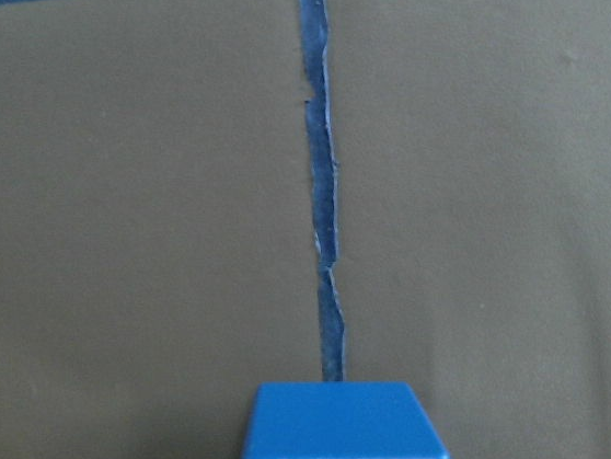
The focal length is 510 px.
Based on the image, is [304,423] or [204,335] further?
[204,335]

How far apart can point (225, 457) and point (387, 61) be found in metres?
0.15

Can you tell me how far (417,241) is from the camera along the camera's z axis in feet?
0.56

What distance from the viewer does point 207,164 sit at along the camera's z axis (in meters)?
0.17

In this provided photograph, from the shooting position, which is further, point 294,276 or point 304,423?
point 294,276

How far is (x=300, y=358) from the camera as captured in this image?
17.5cm

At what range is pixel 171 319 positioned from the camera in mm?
178

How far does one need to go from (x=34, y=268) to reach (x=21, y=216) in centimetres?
1.9

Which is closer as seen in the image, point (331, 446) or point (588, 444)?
point (331, 446)

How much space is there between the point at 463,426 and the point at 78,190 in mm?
156

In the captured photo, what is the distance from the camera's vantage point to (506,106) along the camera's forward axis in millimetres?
165

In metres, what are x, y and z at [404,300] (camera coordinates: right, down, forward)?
(0.033, 0.024, 0.172)

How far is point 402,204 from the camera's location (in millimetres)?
169

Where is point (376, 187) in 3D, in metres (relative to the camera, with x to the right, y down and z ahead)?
(0.024, -0.014, 0.170)

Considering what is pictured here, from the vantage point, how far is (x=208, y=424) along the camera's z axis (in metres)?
0.18

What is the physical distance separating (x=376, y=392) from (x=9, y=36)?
17.3 cm

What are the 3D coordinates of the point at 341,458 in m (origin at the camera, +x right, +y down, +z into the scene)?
(0.008, 0.055, 0.122)

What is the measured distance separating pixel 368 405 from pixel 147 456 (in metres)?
0.09

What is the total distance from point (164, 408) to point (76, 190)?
0.08 metres

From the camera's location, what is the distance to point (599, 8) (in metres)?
0.16

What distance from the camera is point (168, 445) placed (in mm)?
181
